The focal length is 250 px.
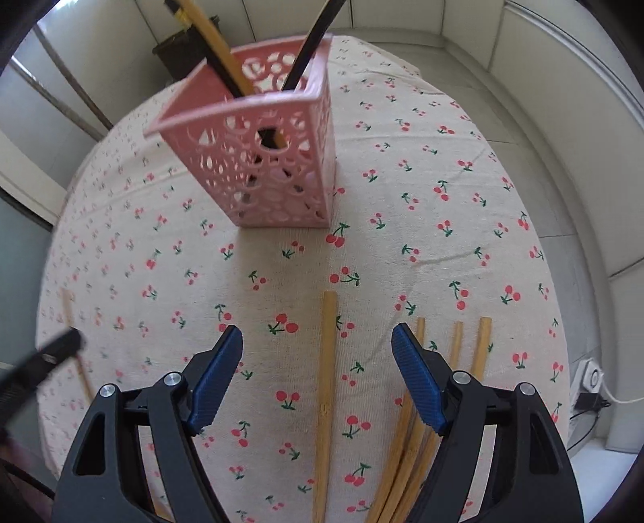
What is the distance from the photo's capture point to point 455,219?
15.1cm

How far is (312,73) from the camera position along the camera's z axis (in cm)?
7.1

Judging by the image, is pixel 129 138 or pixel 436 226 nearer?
pixel 436 226

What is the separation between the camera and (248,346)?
0.466 feet

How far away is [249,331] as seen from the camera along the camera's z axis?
0.145 metres

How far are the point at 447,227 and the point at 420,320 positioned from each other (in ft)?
0.218

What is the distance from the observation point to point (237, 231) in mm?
170

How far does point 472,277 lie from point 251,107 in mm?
152

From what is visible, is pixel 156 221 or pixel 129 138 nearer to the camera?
pixel 156 221

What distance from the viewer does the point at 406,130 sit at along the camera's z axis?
18.3cm

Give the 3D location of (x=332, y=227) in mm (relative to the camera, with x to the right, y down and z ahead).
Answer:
(10, -25, 161)

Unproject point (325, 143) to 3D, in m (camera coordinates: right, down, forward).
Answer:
(0.004, -0.060, 0.111)

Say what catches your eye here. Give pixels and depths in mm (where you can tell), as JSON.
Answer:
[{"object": "single chopstick", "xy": [328, 362], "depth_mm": 132}, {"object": "dark bin", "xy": [177, 52]}, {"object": "holder", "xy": [258, 161], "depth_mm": 105}]

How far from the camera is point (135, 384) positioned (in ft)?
0.459

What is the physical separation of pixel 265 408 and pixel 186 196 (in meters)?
0.179

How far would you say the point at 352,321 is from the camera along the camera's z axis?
0.140 meters

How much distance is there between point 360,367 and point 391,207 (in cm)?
10.4

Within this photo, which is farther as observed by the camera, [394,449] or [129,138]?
[129,138]
